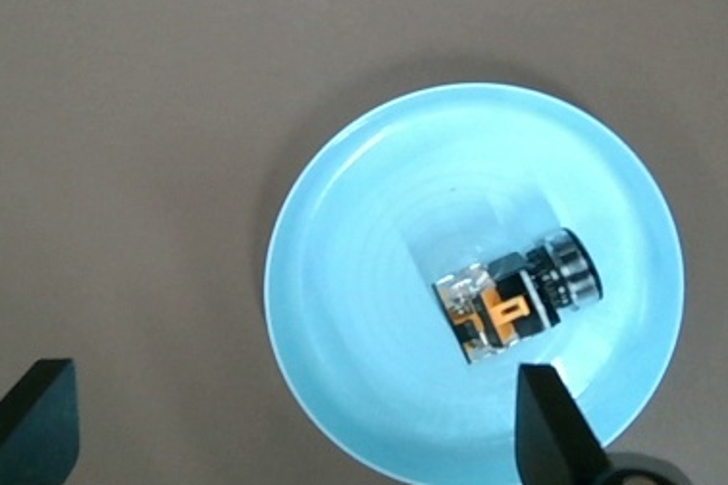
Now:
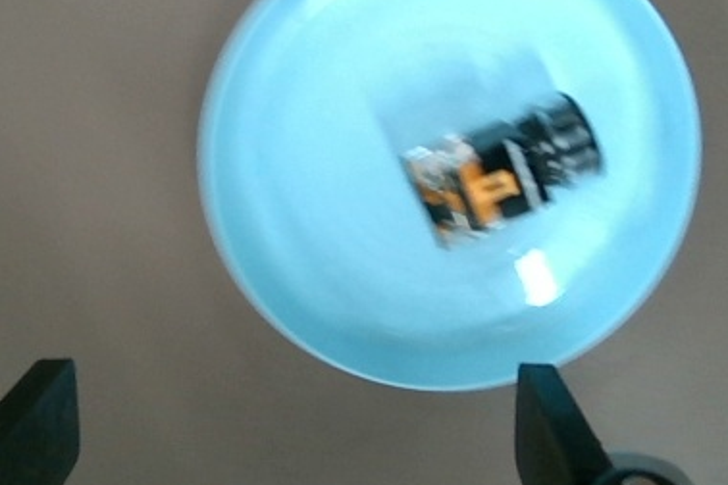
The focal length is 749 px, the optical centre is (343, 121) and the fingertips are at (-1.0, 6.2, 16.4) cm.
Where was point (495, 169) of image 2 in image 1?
[512, 295]
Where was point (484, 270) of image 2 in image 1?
[504, 382]
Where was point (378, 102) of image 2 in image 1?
[410, 237]
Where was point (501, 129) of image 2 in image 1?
[516, 260]
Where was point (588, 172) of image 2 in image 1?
[590, 296]
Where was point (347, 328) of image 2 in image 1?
[386, 436]
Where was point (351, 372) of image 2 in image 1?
[388, 474]
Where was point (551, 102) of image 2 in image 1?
[556, 237]
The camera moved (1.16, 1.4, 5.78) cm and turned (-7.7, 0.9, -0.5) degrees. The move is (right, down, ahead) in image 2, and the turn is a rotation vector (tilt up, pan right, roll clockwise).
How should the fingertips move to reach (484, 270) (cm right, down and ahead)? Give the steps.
In image 1: (504, 382)
Lens distortion: small
Without the rotation = (504, 382) rotated by (7.7, -0.9, 0.5) degrees = (484, 274)
Parallax in y = 274 - 270 = 4 px, too small to triangulate
Estimated depth: about 30.5 cm
Right of the camera = (x - centre x) * depth / focal length = (484 - 343) * 30.5 / 749 = 5.7 cm
Down from the camera = (y - centre y) * depth / focal length = (270 - 121) * 30.5 / 749 = 6.1 cm
From the fingertips = (right, down, depth) - fingertips = (5.7, 6.1, 30.5) - (-1.0, 6.2, 16.4) = (6.7, -0.1, 14.1) cm
Between the fingers? no
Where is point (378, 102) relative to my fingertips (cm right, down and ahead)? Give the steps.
In image 1: (410, 237)
Lens distortion: small
Without the rotation = (410, 237) rotated by (7.7, -0.9, 0.5) degrees = (397, 136)
Parallax in y = 136 - 102 = 34 px
Pixels from centre = 136 - 121 = 15 px
Depth = (focal length * move down - pixels from centre * move ahead) / parallax = (749 * 1.4 - 15 * 5.78) / 34 = (1048.6 - 86.7) / 34 = 961.9 / 34 = 28.3 cm
Right of the camera = (x - centre x) * depth / focal length = (378 - 343) * 28.3 / 749 = 1.3 cm
Down from the camera = (y - centre y) * depth / focal length = (102 - 121) * 28.3 / 749 = -0.7 cm
From the fingertips = (right, down, depth) - fingertips = (1.3, -0.7, 28.3) - (-1.0, 6.2, 16.4) = (2.3, -6.9, 11.9) cm
Between the fingers? no
